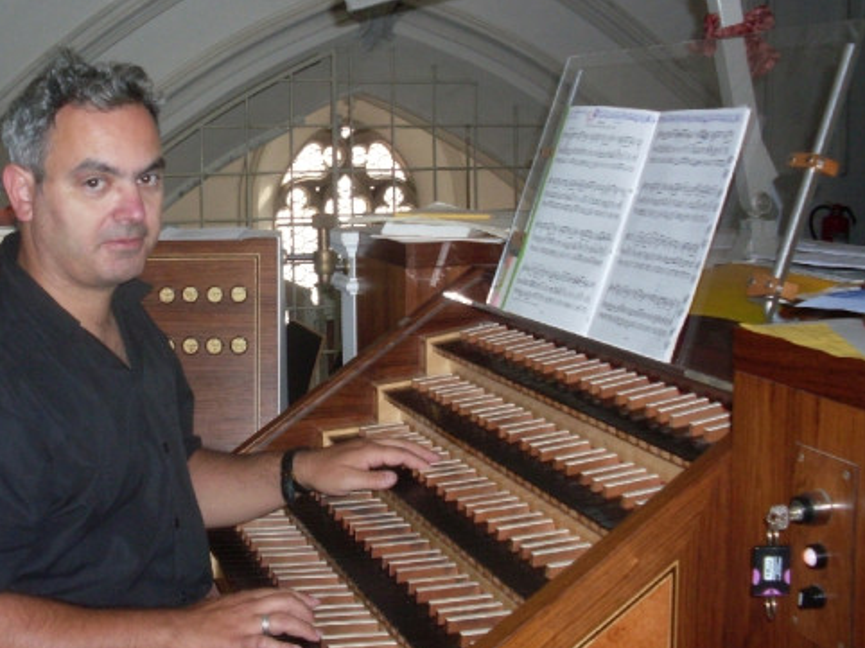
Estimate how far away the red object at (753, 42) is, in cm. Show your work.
Edge pixels: (702, 25), (774, 25)
Physical size ≈ 11.2 cm
Size in the image = 774 - 702 = 72 px
Focal length ≈ 1050 px
Depth = focal length * physical size / size in the image = 1050 * 11.2 / 72 = 163.3 cm
